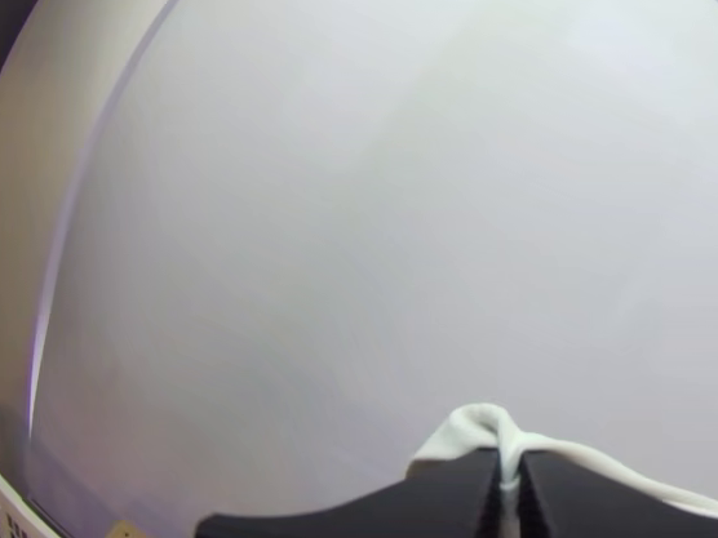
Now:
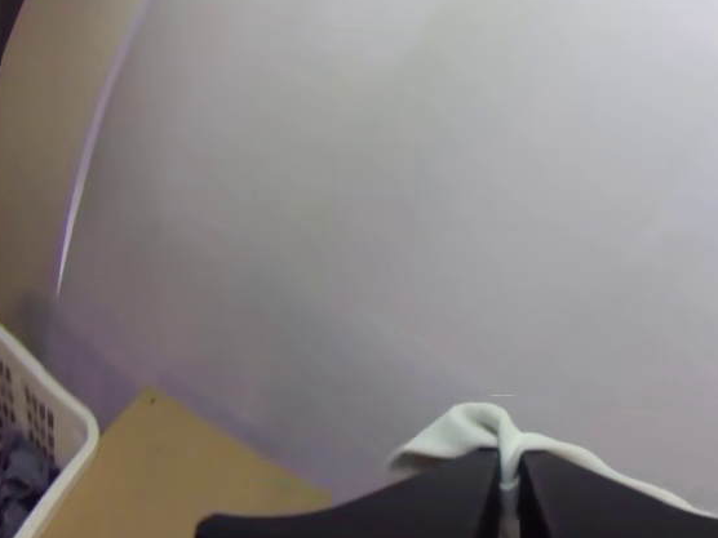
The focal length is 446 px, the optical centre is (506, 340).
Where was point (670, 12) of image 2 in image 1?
[606, 122]
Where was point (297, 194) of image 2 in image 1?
[245, 339]
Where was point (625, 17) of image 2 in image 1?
[558, 135]
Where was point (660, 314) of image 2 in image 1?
[612, 438]
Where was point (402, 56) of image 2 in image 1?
[334, 197]
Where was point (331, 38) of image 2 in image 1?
[265, 178]
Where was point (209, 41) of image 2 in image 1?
[154, 175]
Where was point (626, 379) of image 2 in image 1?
hidden
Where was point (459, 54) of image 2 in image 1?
[389, 194]
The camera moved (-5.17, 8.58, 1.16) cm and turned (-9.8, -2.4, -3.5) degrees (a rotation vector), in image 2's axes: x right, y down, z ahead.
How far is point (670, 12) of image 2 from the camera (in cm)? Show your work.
Same point in image 1: (606, 122)
Lens distortion: too large to triangulate
Estimated depth ≈ 46.2 cm
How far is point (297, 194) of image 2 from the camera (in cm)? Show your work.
Same point in image 1: (245, 339)
Lens distortion: too large to triangulate
Estimated depth ≈ 54.8 cm
